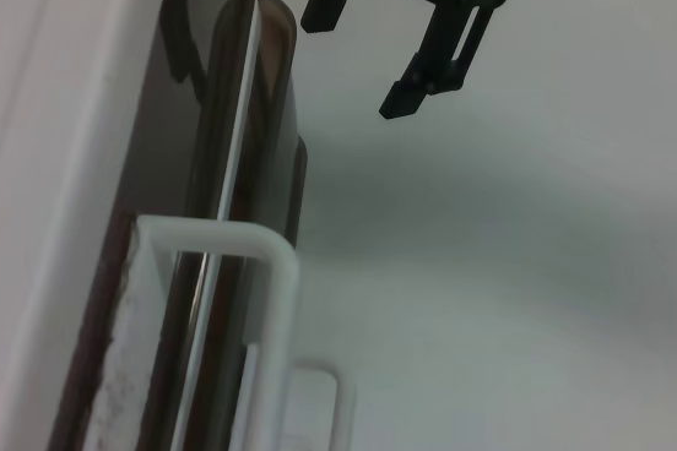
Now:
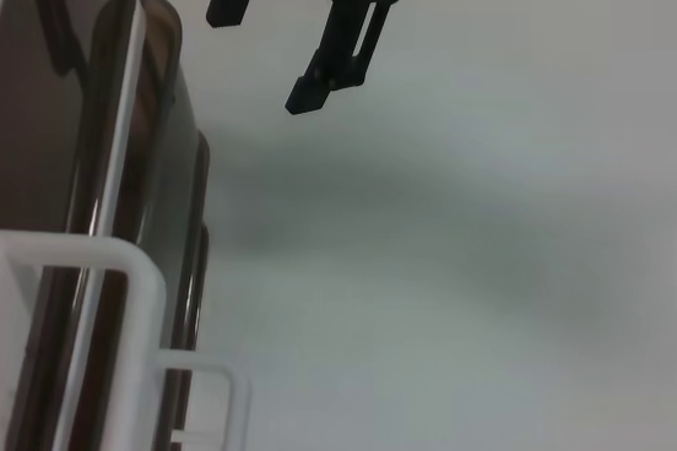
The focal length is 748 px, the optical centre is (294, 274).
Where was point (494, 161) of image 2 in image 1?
[592, 169]
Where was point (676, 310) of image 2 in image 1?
out of view
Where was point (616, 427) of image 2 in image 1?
out of view
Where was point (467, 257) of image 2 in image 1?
[564, 267]
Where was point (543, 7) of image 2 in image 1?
[640, 14]
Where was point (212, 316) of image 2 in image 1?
[303, 323]
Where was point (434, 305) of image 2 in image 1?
[530, 316]
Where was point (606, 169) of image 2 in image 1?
out of view
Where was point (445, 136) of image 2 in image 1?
[540, 144]
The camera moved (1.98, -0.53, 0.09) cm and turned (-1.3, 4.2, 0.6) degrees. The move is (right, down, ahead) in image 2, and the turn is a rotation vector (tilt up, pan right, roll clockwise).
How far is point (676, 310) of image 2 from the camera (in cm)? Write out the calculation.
Same point in image 1: out of view, so can't triangulate
Depth: about 42.0 cm
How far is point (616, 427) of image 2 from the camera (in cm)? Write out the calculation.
Same point in image 1: out of view, so can't triangulate
Depth: about 40.2 cm
